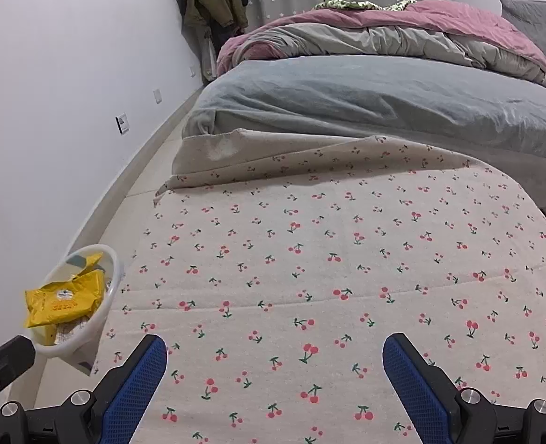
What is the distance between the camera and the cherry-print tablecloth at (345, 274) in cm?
26.8
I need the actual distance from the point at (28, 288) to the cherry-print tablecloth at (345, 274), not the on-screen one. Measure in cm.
80.7
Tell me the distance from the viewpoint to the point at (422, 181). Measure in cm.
36.9
